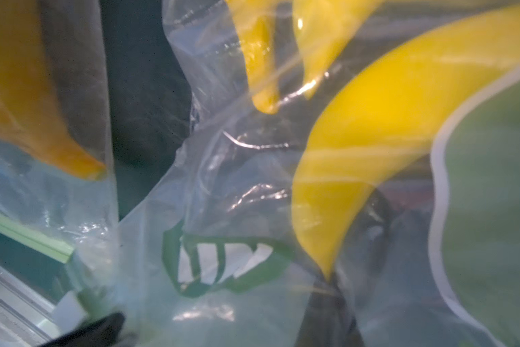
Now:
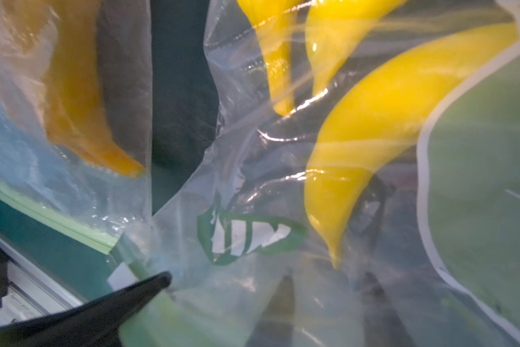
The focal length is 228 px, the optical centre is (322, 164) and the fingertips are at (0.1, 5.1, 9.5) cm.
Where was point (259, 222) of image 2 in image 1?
[233, 244]
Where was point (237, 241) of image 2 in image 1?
[208, 267]
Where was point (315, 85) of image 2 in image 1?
[305, 73]
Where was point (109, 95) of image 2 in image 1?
[60, 83]
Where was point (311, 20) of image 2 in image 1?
out of view
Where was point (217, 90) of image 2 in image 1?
[187, 79]
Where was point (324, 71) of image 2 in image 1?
[315, 56]
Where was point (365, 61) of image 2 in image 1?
[370, 45]
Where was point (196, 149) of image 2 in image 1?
[167, 148]
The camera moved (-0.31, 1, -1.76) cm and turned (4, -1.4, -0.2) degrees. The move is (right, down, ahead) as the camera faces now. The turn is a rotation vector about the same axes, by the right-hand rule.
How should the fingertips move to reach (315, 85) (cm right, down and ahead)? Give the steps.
Same point in image 1: (305, 73)
Lens distortion: small
Corrected for the turn = (305, 73) rotated by (-4, 1.4, 0.2) degrees = (311, 91)
Disparity in y = 91 - 85 = 6 px, too small to triangulate
Estimated depth ≈ 10.9 cm
Right of the camera ≈ -0.3 cm
Down from the camera ≈ -3.5 cm
From the fingertips = (right, down, depth) - fingertips = (-0.3, -3.5, 10.9) - (0.1, 5.1, 9.5) = (-0.4, -8.6, 1.4) cm
Would the fingertips close on that exact spot? no
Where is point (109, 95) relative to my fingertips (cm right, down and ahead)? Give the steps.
Same point in image 1: (60, 83)
Lens distortion: small
Corrected for the turn = (60, 83) rotated by (-4, 1.4, 0.2) degrees = (78, 102)
Disparity in x = 78 - 109 = -31 px
Pixels from centre = 78 - 322 = -244 px
Depth = (focal length * move right - pixels from centre * move ahead) / disparity = (228 * (-0.31) - (-244) * (-1.76)) / (-31) = (-70.68 - 429.44) / (-31) = -500.12 / (-31) = 16.1 cm
Right of the camera ≈ -15.1 cm
Down from the camera ≈ -4.5 cm
From the fingertips = (right, down, depth) - fingertips = (-15.1, -4.5, 16.1) - (0.1, 5.1, 9.5) = (-15.2, -9.6, 6.6) cm
Would the fingertips close on that exact spot? no
